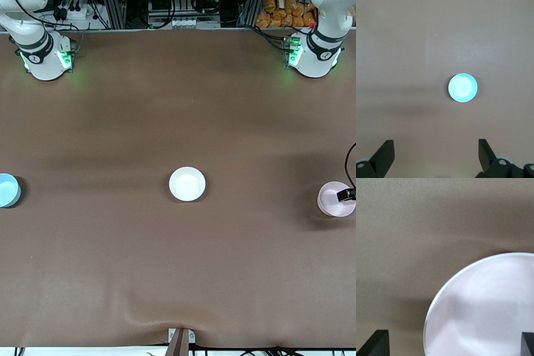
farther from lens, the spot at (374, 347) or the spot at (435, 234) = The spot at (435, 234)
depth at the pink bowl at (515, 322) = 0.201 m
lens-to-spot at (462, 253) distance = 0.193 m
